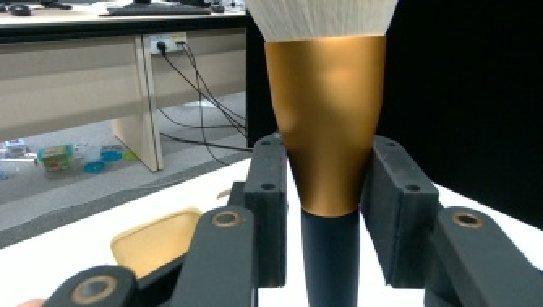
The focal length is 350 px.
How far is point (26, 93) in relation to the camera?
1.39 meters

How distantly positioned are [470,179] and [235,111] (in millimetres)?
1419

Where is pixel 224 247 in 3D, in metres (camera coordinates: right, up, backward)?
(-0.008, -0.016, -0.063)

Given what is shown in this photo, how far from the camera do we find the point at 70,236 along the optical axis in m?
0.46

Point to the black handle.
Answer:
(329,268)

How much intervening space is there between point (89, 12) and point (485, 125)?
150.7cm

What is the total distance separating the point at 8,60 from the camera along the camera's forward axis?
1.31 m

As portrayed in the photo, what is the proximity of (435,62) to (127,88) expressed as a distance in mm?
1280

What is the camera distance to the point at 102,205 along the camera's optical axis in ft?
5.23

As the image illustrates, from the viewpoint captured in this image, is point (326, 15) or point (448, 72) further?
point (448, 72)

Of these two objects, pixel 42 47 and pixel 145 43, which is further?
pixel 145 43

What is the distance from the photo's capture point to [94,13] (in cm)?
131.0

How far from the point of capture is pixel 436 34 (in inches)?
38.87

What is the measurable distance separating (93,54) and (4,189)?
782 mm

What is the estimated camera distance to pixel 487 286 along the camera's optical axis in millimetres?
52

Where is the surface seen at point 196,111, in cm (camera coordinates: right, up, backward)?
(-52.1, 30.0, -252.5)

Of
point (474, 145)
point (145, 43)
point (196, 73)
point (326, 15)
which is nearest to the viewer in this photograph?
point (326, 15)

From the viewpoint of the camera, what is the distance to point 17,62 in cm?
132.7
